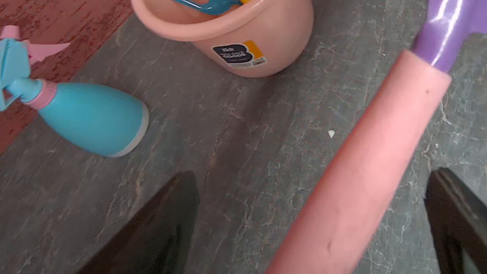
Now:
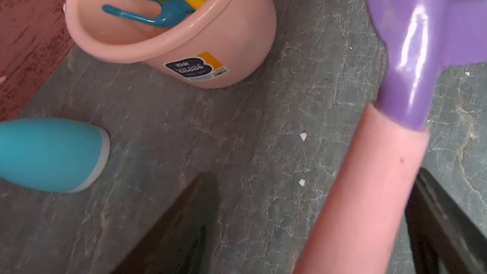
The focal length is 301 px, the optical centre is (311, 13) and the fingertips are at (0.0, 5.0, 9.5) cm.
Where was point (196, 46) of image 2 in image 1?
[243, 33]
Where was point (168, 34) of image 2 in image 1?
[220, 19]
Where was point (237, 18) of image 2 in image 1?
[280, 12]
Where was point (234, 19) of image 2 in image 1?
[277, 13]
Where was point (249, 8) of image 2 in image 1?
[291, 4]
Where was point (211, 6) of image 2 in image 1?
out of view
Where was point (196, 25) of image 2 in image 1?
[249, 13]
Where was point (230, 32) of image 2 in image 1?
[272, 25]
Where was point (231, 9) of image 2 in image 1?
[278, 2]
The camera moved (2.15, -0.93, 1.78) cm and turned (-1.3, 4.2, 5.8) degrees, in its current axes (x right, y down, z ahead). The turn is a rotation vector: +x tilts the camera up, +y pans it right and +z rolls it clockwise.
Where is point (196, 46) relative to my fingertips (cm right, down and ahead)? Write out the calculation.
In image 1: (243, 33)
Lens distortion: small
Without the rotation = (243, 33) rotated by (1.3, -4.2, -5.8) degrees = (222, 34)
Shift in x = 222 - 196 = 26 px
Pixels from centre = 222 - 311 = -89 px
Depth = (focal length * move right - pixels from centre * move ahead) / shift = (301 * 2.15 - (-89) * 1.78) / 26 = (647.15 - (-158.42)) / 26 = 805.57 / 26 = 31.0 cm
Right of the camera ~ -11.8 cm
Down from the camera ~ 3.1 cm
Offset = (right, down, depth) - fingertips = (-11.8, 3.1, 31.0) - (0.0, 5.0, 9.5) = (-11.8, -1.9, 21.5) cm
Would the fingertips close on that exact spot? no
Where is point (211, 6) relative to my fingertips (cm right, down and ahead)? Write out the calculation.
In image 1: out of view, so can't triangulate
Depth ~ 27.4 cm
Right of the camera = (x - centre x) * depth / focal length = (211 - 311) * 27.4 / 301 = -9.1 cm
Down from the camera = (y - centre y) * depth / focal length = (6 - 13) * 27.4 / 301 = -0.6 cm
Offset = (right, down, depth) - fingertips = (-9.1, -0.6, 27.4) - (0.0, 5.0, 9.5) = (-9.1, -5.6, 17.9) cm
Would the fingertips close on that exact spot? no
